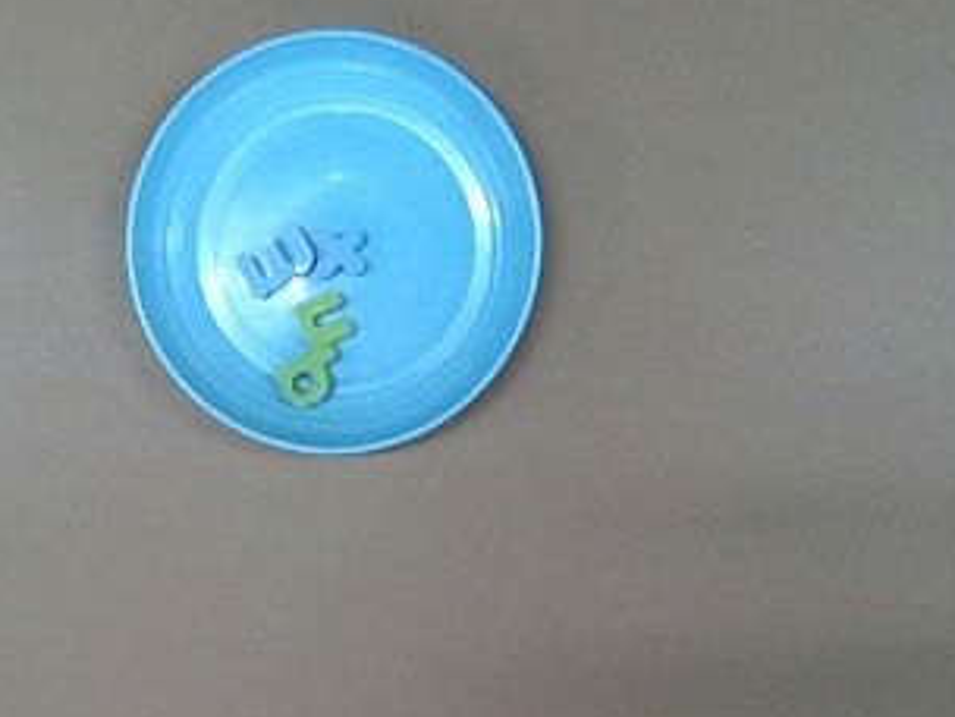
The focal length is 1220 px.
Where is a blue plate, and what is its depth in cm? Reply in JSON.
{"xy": [331, 246], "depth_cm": 59.9}
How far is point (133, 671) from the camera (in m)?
0.636
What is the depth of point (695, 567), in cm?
61.7
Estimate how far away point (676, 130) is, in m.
0.590
